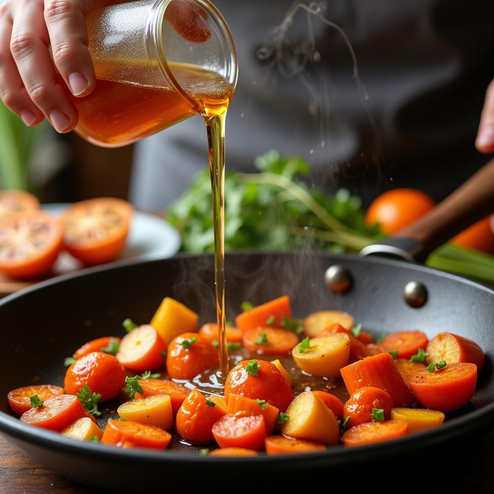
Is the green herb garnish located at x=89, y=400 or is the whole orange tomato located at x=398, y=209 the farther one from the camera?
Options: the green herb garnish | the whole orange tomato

the whole orange tomato

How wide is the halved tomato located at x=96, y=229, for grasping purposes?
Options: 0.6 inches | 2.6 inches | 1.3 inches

2.6 inches

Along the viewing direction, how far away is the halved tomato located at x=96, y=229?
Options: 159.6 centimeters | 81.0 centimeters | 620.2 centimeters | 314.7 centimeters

81.0 centimeters

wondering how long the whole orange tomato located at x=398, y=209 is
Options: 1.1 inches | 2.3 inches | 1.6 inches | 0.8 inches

2.3 inches

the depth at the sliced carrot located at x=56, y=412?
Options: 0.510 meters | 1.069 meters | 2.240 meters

0.510 meters

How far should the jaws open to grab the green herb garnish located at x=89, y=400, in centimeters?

1.1 centimeters

